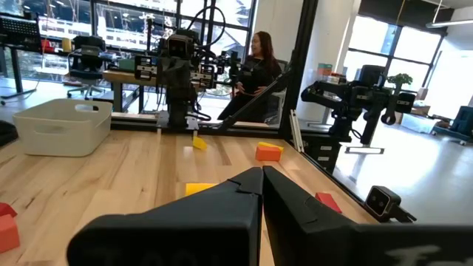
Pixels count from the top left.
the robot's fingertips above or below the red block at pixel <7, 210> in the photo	Above
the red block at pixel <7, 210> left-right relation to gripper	Left
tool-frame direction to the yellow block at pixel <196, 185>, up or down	Down
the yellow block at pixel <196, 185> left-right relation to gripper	Left
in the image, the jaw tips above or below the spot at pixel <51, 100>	Below
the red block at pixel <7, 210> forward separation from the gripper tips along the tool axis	162mm
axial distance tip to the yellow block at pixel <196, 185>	273mm
